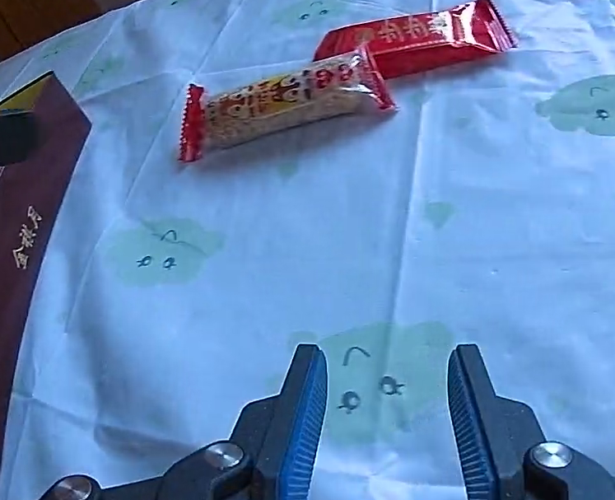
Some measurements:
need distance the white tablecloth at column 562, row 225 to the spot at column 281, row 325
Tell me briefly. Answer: 0.119 m
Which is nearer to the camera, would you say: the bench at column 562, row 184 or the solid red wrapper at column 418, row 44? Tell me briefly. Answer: Going with the bench.
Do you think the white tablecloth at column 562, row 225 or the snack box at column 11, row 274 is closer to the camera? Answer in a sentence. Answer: It's the white tablecloth.
